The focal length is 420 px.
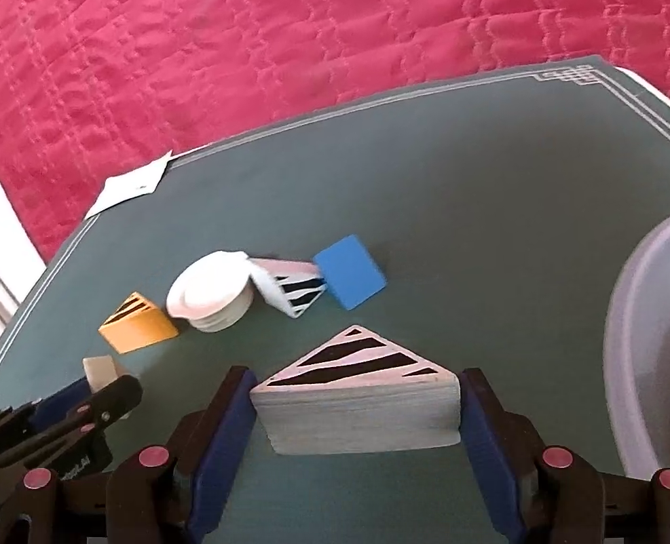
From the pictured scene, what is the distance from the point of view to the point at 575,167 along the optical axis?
0.278 meters

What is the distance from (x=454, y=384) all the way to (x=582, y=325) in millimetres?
124

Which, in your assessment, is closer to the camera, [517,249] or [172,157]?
[517,249]

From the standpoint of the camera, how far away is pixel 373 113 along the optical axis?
0.470 metres

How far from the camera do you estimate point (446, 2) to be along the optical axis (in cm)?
43.8

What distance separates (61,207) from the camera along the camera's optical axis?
0.744m

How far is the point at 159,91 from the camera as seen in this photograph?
1.867 feet

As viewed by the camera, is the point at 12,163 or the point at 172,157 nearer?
the point at 172,157

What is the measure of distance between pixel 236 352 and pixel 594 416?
0.202m

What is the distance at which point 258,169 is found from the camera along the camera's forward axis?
0.453 m

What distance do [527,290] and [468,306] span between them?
0.116ft

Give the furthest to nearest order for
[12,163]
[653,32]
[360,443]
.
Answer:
[12,163] > [653,32] > [360,443]

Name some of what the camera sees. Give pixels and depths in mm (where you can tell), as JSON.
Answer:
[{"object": "pale striped wedge", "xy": [359, 403], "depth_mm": 108}, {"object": "clear plastic bowl", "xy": [657, 281]}, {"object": "mat", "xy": [489, 186], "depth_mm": 295}]

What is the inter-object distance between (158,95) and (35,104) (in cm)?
30.4

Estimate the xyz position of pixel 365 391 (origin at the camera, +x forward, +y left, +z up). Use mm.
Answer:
(106, -8, -31)

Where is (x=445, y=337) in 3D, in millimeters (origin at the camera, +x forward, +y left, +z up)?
(210, -57, -34)

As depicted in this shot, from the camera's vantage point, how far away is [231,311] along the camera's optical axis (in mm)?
265

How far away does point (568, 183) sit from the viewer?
26.6 cm
